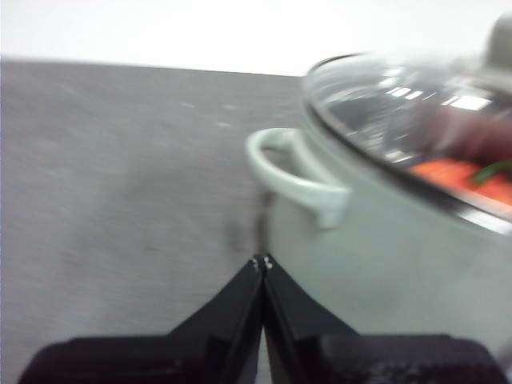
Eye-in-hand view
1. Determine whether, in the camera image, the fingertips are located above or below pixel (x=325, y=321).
above
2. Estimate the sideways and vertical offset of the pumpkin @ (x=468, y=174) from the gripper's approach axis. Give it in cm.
right: 17.5 cm and down: 2.2 cm
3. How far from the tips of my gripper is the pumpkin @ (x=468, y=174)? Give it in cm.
~25.4 cm
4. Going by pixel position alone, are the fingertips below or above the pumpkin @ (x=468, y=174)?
below
